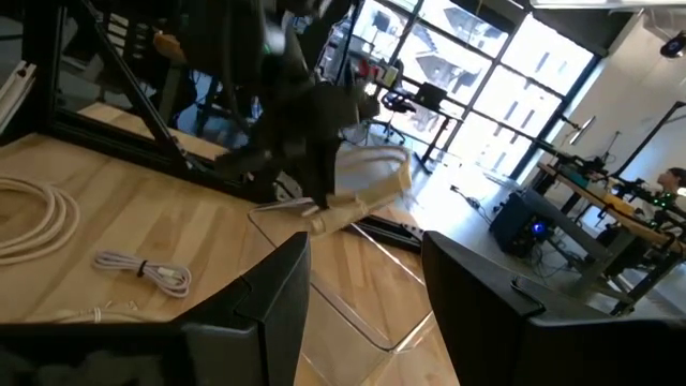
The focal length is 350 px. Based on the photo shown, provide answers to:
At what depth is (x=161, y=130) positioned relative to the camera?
56.6 centimetres

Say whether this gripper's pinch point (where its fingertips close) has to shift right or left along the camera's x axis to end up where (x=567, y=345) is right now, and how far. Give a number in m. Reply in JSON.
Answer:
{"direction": "right", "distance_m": 0.024}

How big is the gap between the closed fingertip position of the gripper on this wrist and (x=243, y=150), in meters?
0.237

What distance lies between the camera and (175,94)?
1.569m

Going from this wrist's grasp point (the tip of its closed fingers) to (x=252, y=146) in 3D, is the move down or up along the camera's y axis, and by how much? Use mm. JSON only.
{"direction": "up", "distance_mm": 58}

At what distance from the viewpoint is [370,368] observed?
38.7 centimetres

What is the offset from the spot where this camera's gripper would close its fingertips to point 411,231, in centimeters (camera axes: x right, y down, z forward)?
(14.3, 7.0, 65.2)

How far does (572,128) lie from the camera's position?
14.186 ft

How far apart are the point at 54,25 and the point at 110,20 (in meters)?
1.236

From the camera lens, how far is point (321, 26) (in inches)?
22.60

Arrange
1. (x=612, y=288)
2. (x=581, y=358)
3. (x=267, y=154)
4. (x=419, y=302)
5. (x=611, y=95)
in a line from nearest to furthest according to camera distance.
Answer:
(x=581, y=358), (x=267, y=154), (x=419, y=302), (x=612, y=288), (x=611, y=95)

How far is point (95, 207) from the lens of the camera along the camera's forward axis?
1.528 ft

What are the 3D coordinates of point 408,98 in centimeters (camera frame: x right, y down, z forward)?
(83.7, -113.1, 428.2)

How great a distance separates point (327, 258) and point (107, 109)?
0.523 meters

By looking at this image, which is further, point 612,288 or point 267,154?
point 612,288

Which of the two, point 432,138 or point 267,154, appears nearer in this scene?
point 267,154

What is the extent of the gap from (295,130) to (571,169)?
3.881m

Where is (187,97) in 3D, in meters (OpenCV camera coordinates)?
(-0.758, -0.462, 1.721)

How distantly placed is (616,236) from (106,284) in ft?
10.996

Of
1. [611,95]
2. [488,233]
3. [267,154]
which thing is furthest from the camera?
[611,95]

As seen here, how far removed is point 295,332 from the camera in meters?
0.084

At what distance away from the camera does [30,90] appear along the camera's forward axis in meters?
0.516

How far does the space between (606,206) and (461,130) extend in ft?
7.702

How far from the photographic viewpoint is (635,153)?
342.8cm

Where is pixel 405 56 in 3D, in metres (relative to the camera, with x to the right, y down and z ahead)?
(0.839, -1.727, 4.491)

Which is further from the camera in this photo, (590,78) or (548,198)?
(590,78)

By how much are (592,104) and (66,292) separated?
553.4cm
